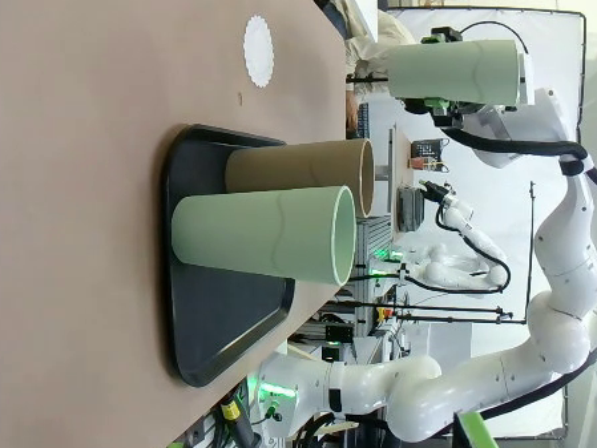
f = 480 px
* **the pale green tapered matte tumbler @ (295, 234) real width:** 6.8 centimeters.
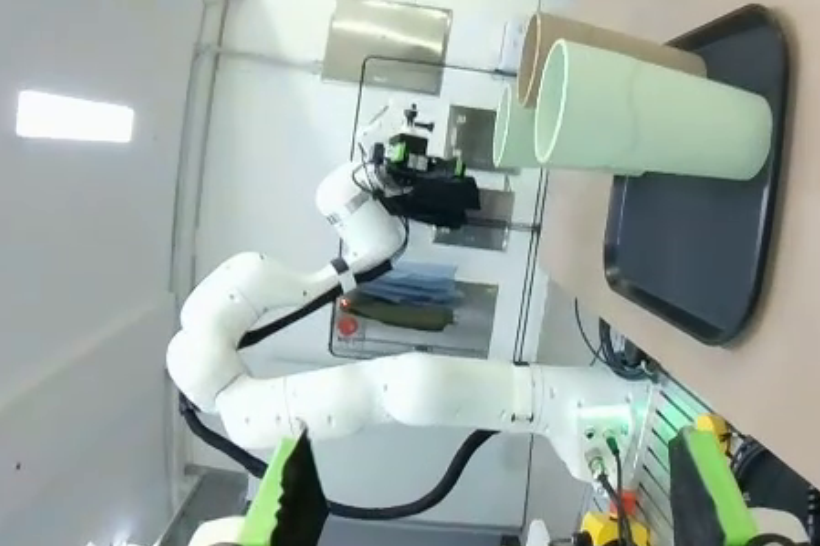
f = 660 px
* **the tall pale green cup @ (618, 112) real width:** 7.3 centimeters.
